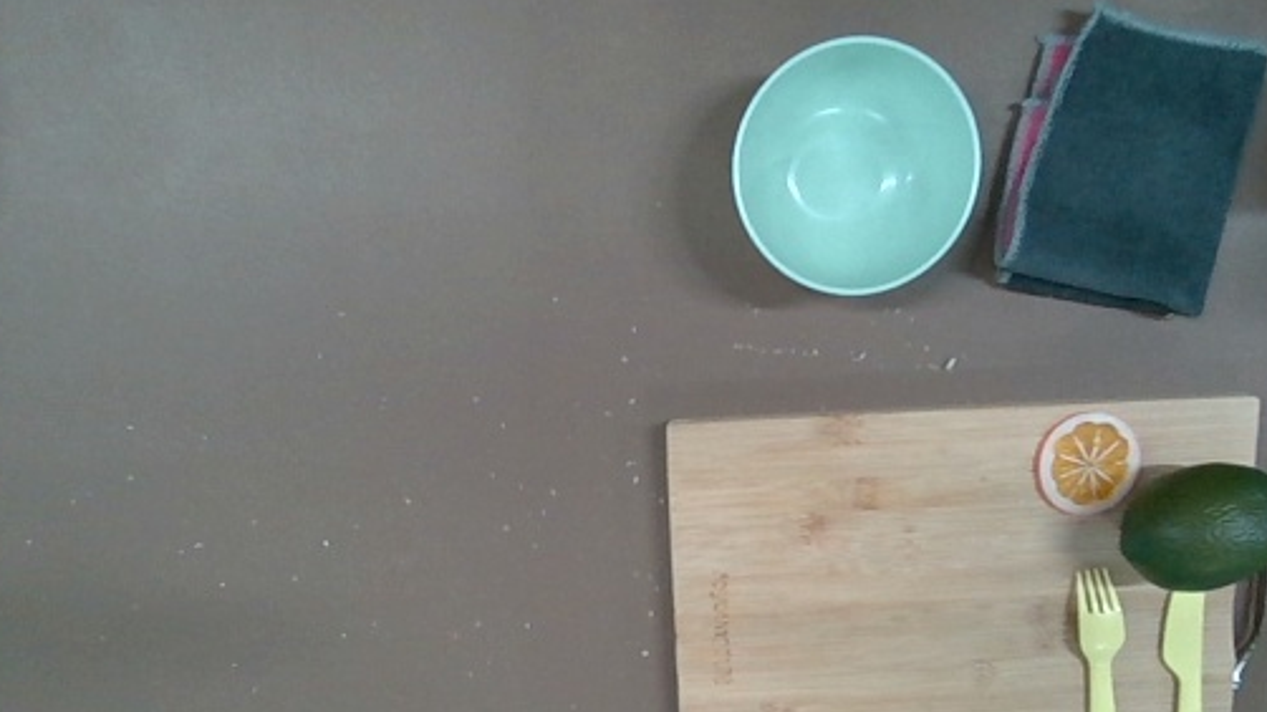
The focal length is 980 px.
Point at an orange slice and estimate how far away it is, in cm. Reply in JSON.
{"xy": [1089, 460], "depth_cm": 53.2}
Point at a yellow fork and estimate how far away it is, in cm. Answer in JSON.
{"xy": [1099, 617], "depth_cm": 54.6}
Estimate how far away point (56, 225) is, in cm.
52.3
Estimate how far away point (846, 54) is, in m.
0.468
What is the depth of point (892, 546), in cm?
54.8
